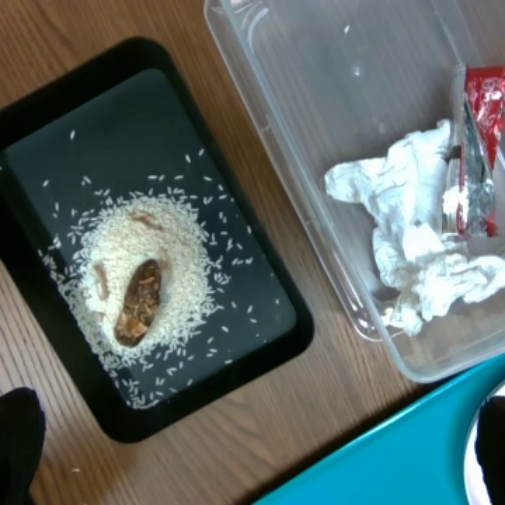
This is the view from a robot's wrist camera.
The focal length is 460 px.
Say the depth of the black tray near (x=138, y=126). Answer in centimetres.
roughly 37.0 cm

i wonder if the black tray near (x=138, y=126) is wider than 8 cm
yes

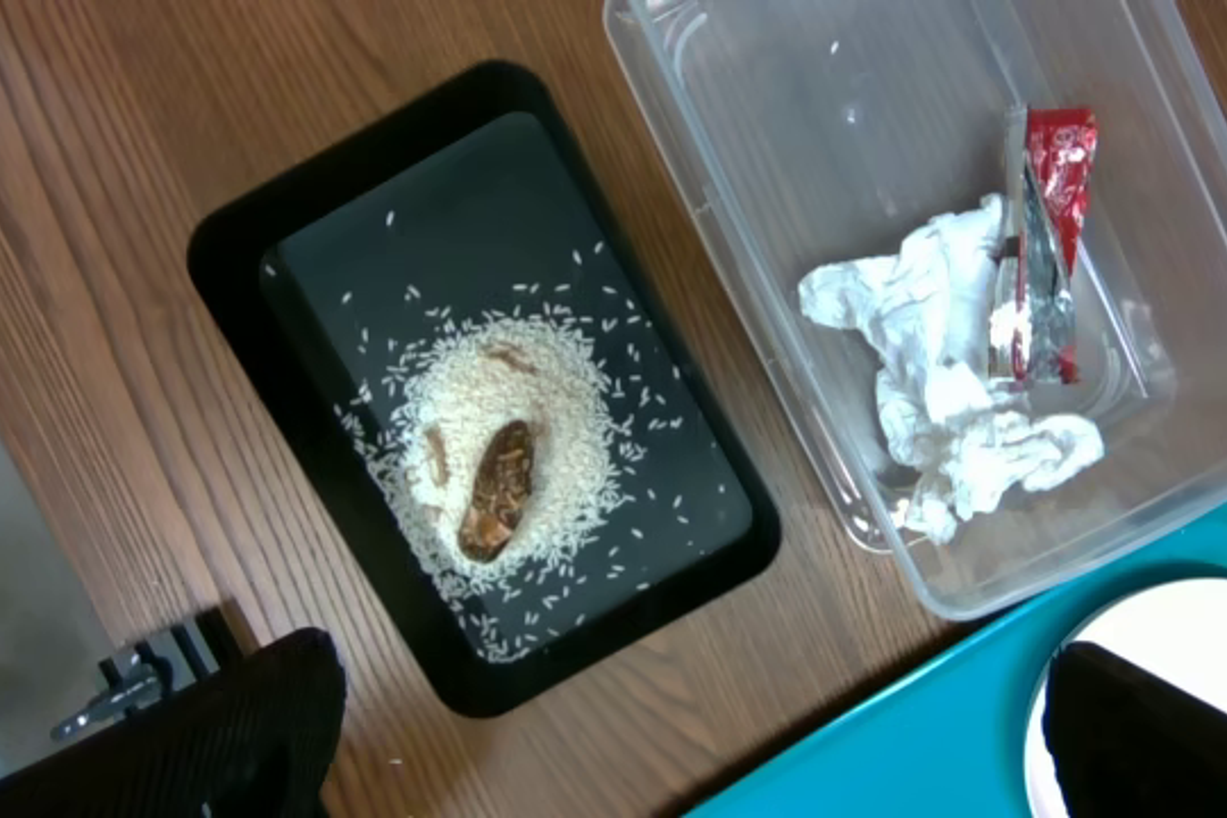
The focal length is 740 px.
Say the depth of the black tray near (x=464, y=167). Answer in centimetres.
roughly 36.8 cm

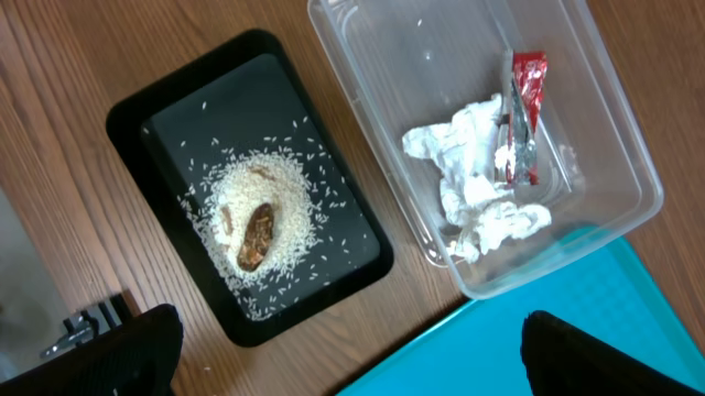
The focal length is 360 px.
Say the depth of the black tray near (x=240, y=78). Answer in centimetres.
roughly 36.8 cm

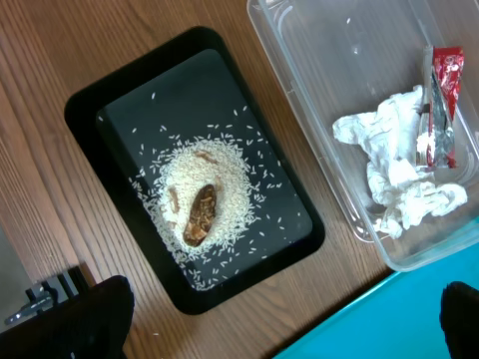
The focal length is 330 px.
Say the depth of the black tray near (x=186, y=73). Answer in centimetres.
roughly 36.8 cm

